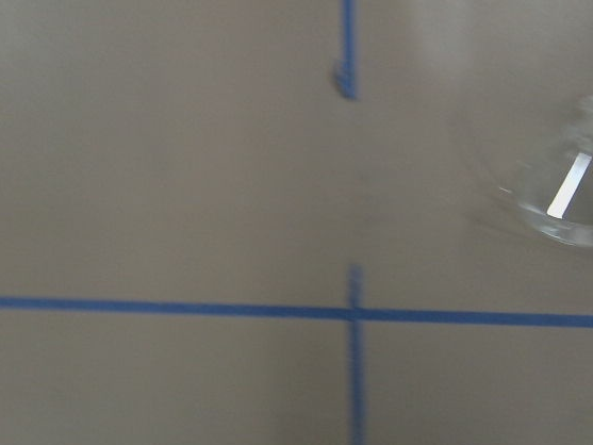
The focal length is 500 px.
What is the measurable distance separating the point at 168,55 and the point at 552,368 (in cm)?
41.7

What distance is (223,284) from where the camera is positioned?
42.4 cm

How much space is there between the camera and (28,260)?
442 mm

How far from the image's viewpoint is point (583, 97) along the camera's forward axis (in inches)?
16.24

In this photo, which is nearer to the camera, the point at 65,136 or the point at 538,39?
the point at 538,39

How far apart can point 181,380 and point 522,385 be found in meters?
0.279

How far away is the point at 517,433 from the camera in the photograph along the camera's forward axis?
390 mm

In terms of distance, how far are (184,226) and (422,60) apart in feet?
0.815

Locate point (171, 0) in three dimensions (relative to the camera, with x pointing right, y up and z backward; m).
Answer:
(-0.113, 0.201, -0.449)

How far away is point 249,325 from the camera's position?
41.8cm

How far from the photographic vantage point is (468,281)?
1.332ft

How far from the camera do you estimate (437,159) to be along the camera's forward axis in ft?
1.369

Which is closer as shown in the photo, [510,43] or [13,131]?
[510,43]

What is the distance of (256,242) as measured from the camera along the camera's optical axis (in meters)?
0.424

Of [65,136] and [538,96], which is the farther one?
[65,136]

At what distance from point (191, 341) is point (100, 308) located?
86 millimetres

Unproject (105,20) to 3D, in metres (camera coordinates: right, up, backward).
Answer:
(-0.174, 0.185, -0.454)

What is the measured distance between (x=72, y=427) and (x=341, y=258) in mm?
277

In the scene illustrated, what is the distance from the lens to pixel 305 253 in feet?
1.376

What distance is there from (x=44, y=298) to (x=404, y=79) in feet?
1.212

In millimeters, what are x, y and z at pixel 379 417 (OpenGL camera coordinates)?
(67, -159, -400)
